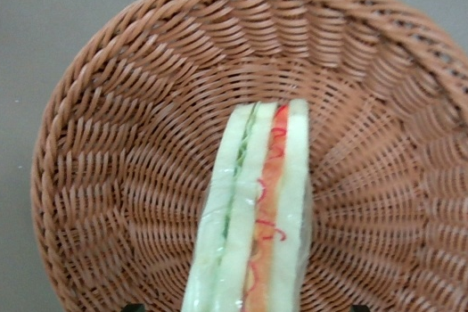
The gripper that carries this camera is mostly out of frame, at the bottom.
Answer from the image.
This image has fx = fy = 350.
The distance from the fingertips to the basket seen at (416,160) is 14.4 centimeters.
